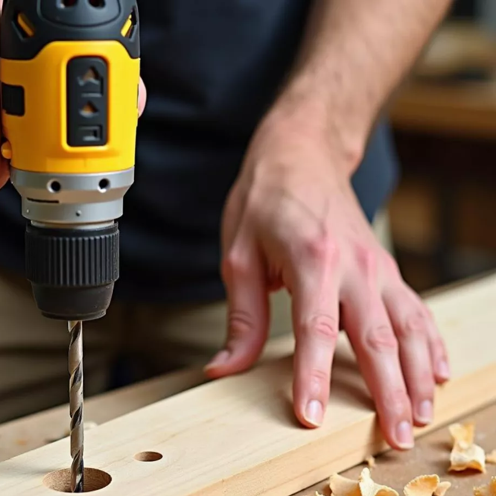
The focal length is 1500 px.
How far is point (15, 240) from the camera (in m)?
1.148
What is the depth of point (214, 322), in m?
1.213
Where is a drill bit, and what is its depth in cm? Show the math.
Pixel: (76, 406)
Edge pixels: (75, 321), (78, 491)
Size in pixels = √((78 - 75)² + (491 - 321)²) = 170 px
Actual size ≈ 9.3 cm
Depth = focal length · actual size / size in pixels = 1500 · 9.3 / 170 = 82.1 cm
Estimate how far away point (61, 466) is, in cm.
83.6
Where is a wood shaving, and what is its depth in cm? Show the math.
Pixel: (360, 489)
Edge pixels: (329, 485), (397, 493)
Size in pixels = √((397 - 329)² + (493 - 485)²) = 68 px
Actual size ≈ 4.0 cm
Depth = focal length · actual size / size in pixels = 1500 · 4.0 / 68 = 88.2 cm
